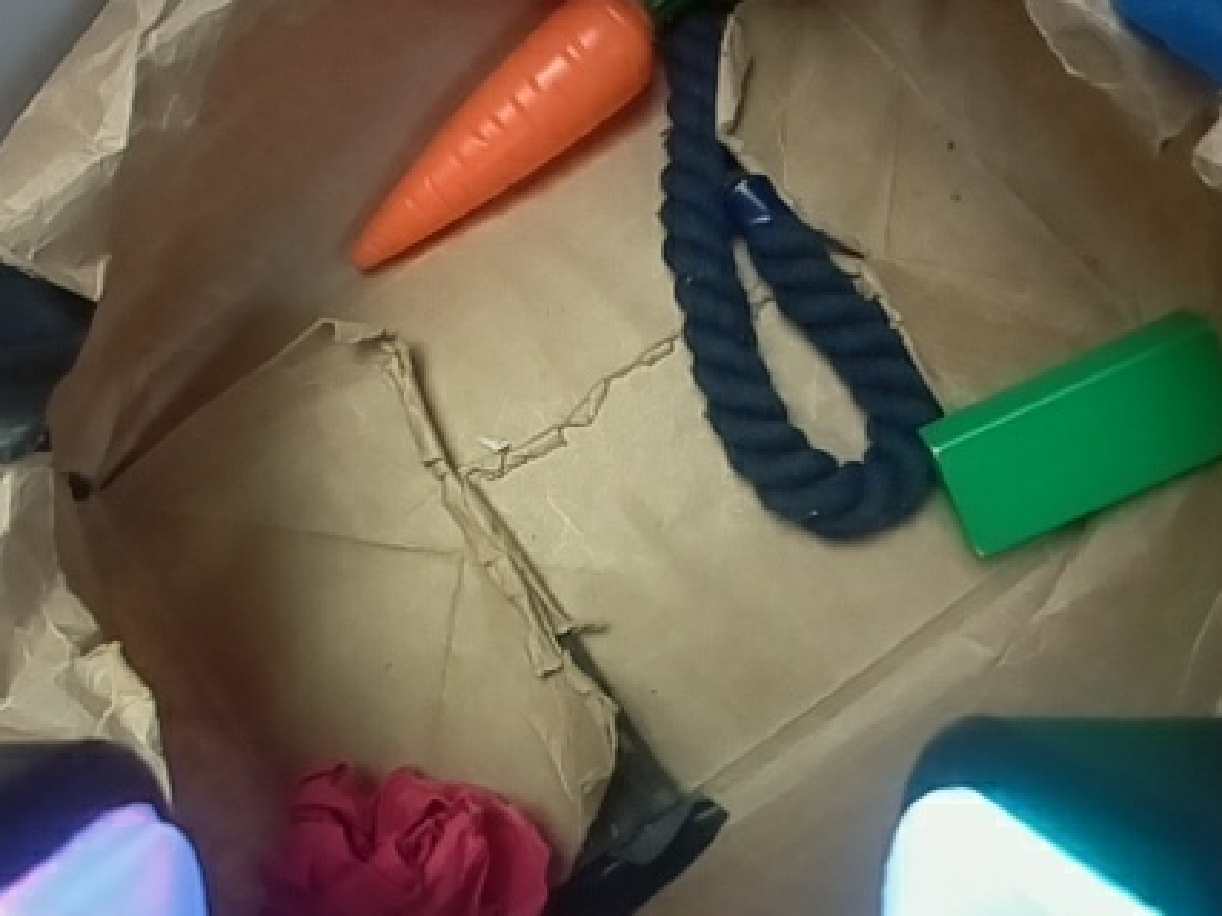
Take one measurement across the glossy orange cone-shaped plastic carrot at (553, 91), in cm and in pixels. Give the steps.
Physical span ≈ 3.0 cm
Edges: (516, 49), (594, 136)
Apparent span = √((594 - 516)² + (136 - 49)²) = 117 px
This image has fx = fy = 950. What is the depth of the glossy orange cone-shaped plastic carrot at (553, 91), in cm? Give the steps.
Distance from the camera = focal length × physical span / apparent span = 950 × 3.0 / 117 = 24.4 cm
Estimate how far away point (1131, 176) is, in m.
0.220
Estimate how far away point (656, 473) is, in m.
0.239
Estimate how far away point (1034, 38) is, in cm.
22.5
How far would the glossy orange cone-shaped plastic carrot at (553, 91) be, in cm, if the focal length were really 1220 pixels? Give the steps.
Distance from the camera = focal length × physical span / apparent span = 1220 × 3.0 / 117 = 31.3 cm
